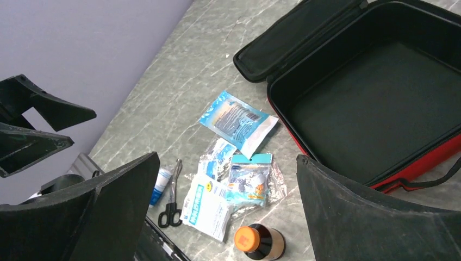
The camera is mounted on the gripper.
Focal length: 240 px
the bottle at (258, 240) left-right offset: 3.5 cm to the right
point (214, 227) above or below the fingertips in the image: below
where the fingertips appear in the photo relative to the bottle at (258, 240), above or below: above
